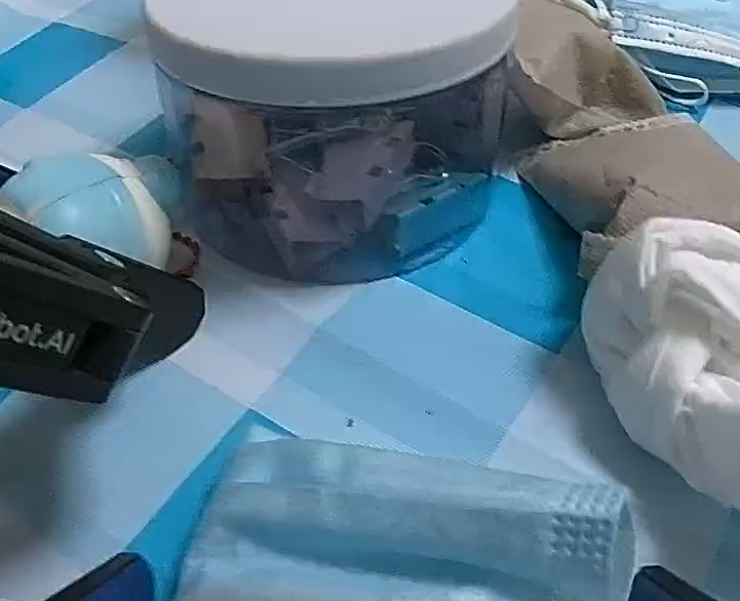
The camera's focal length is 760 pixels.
depth at point (366, 510):
126 millimeters
face mask (x, y):
(398, 591)
